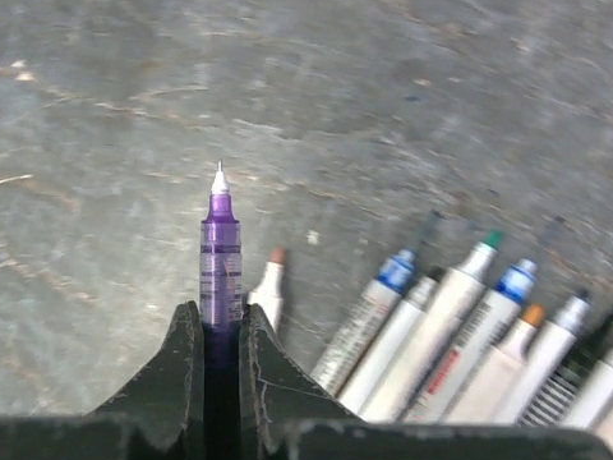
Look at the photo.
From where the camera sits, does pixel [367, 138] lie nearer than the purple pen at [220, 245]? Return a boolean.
False

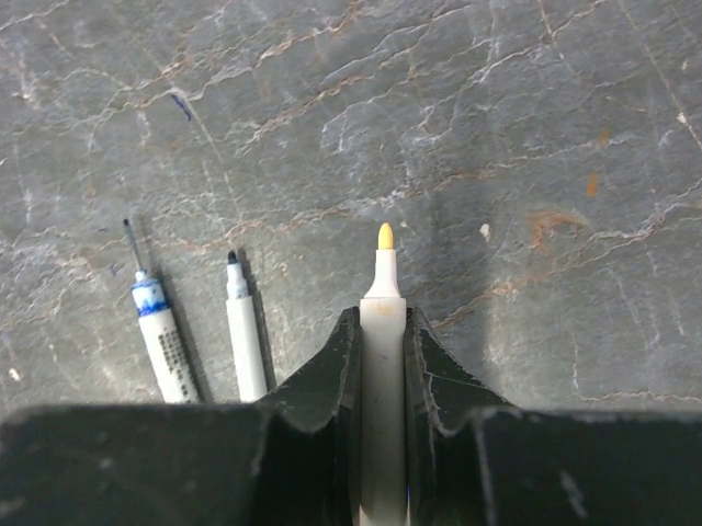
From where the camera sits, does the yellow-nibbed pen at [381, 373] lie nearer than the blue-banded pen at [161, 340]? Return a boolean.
True

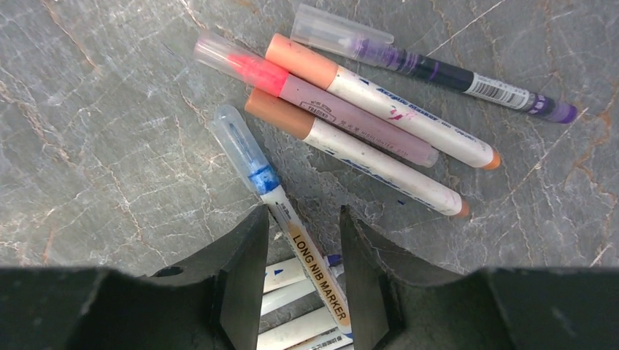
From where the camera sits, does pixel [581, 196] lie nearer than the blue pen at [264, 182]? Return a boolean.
False

